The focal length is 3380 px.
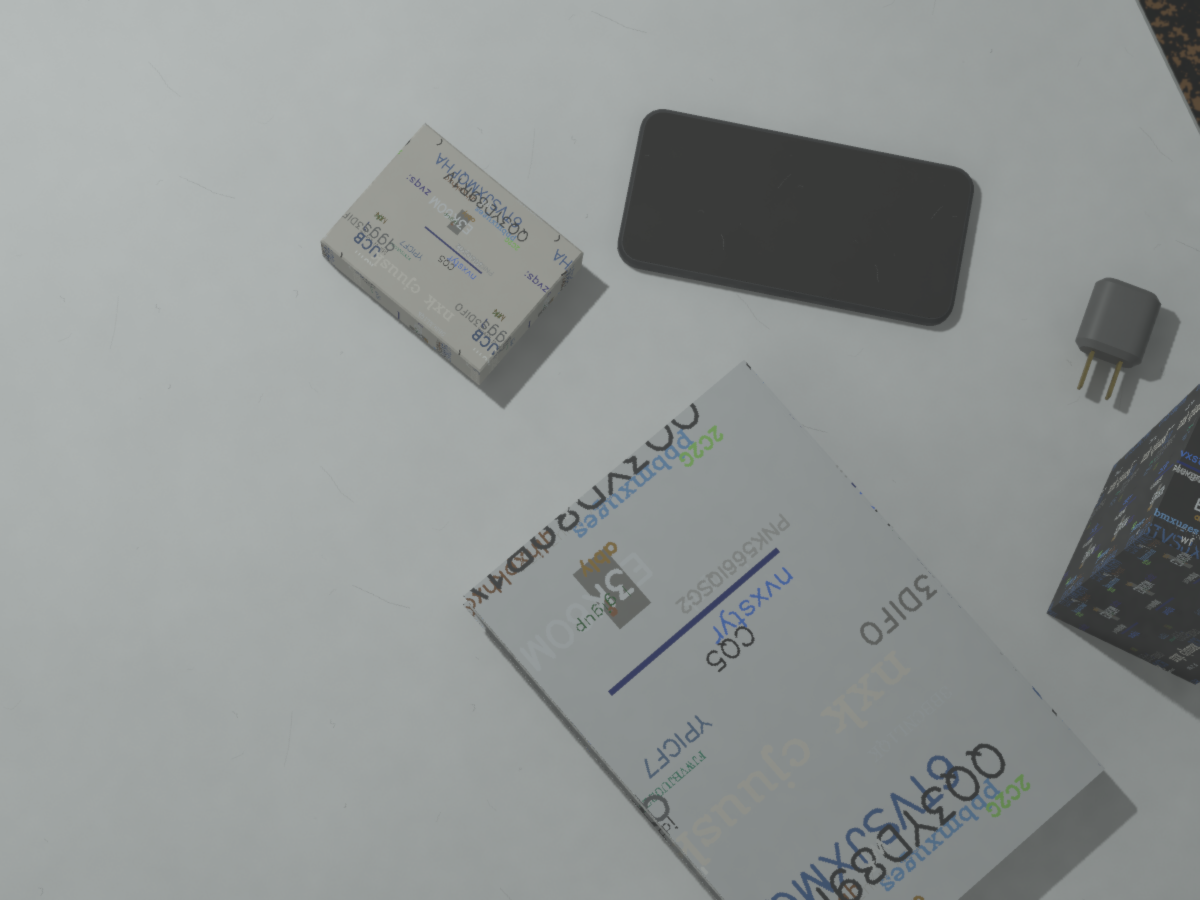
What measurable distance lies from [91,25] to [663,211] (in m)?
0.261

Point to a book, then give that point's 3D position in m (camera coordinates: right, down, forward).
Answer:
(778, 669), at (0.074, 0.091, 1.399)

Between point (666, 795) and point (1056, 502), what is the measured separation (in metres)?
0.213

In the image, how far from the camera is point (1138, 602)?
4.387 ft

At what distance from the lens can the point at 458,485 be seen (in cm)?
143.2

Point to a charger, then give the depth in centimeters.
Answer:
[1117,326], 144.0 centimeters

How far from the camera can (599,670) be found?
1.395 meters

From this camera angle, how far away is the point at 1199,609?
130.2cm

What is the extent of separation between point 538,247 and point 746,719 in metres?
0.217

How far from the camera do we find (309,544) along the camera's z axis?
4.672 ft

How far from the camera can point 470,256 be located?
56.03 inches

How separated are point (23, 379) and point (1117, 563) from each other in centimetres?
47.0

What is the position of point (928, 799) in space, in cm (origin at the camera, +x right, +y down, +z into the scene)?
(13.5, 14.4, 139.1)

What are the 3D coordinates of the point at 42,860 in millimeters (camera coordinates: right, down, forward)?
(-230, 169, 1394)

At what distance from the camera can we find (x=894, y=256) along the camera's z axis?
1.451 metres

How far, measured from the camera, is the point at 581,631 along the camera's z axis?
1398 millimetres
